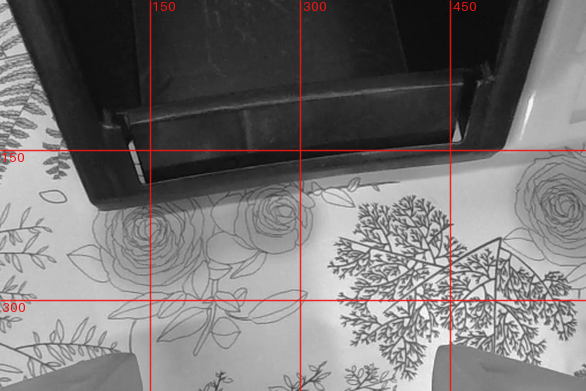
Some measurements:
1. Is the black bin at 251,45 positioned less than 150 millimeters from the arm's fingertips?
Yep.
